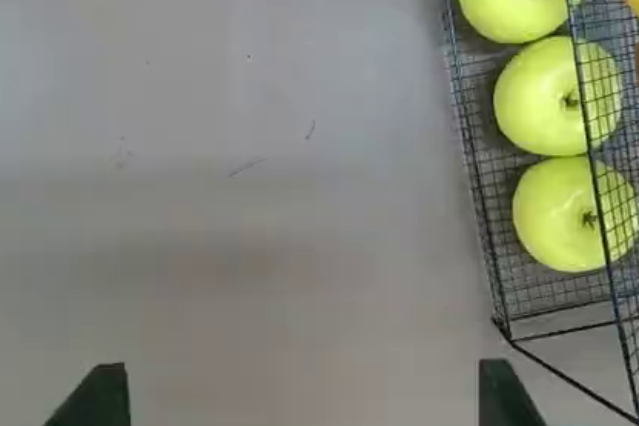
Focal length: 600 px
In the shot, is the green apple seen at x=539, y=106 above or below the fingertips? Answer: The green apple seen at x=539, y=106 appears above the fingertips in the shot.
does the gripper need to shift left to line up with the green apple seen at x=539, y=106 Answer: No.
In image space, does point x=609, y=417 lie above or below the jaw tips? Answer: Point x=609, y=417 appears below the jaw tips in the photo.
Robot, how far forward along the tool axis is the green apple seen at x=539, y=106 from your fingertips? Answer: It's 0.362m.
